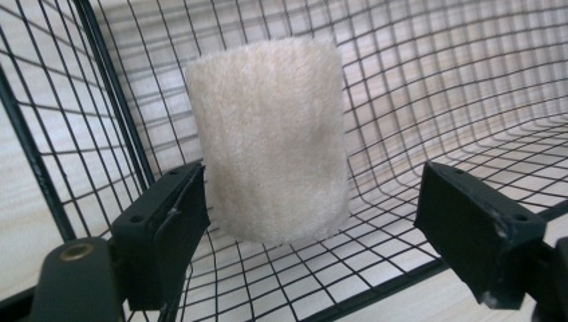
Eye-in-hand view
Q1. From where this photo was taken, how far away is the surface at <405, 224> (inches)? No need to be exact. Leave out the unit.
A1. 8

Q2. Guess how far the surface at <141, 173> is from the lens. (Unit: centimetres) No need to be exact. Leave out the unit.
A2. 15

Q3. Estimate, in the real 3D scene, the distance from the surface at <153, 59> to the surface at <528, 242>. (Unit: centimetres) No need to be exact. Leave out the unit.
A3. 16

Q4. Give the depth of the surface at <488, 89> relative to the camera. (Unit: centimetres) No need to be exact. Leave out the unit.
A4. 20

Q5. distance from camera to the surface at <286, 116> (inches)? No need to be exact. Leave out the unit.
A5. 4

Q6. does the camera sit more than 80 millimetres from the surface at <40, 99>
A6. yes

